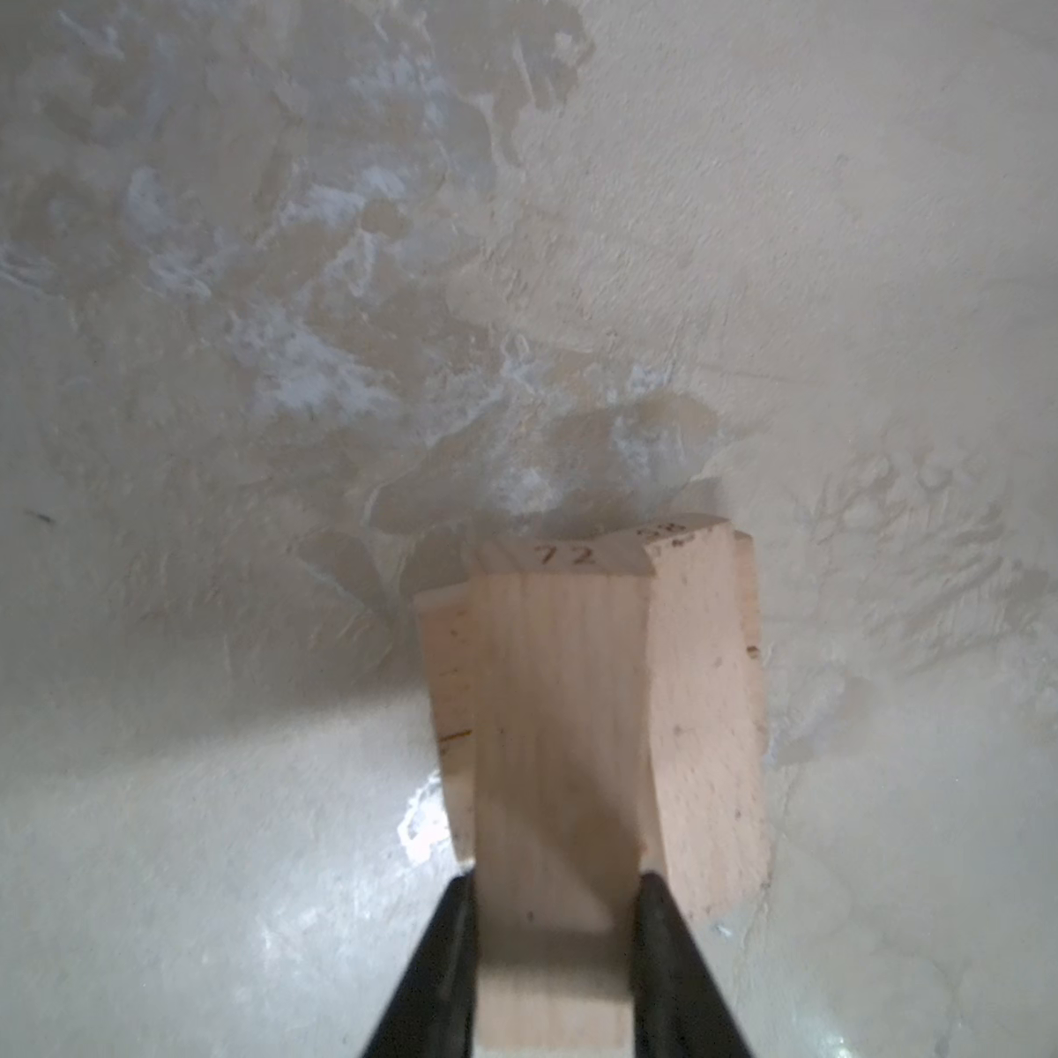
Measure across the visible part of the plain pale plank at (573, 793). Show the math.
Actual span ≈ 2.3 cm
Opposite edges: (475, 793), (642, 794)
Apparent span = sqrt((642 - 475)^2 + (794 - 793)^2) = 167 px
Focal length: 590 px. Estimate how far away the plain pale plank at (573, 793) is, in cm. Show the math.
Distance = focal length * actual span / apparent span = 590 * 2.3 / 167 = 8.1 cm
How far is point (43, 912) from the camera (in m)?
0.110
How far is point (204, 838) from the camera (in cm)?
11.8
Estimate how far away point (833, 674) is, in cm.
16.3
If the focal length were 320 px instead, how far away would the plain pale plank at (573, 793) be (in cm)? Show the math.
Distance = focal length * actual span / apparent span = 320 * 2.3 / 167 = 4.4 cm
